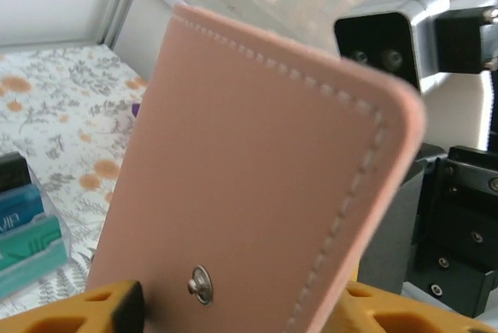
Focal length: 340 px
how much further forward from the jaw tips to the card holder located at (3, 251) around 18.1 cm
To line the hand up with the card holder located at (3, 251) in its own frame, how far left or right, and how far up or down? left 21.0 cm and down 13.4 cm
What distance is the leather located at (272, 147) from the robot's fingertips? around 5.0 cm
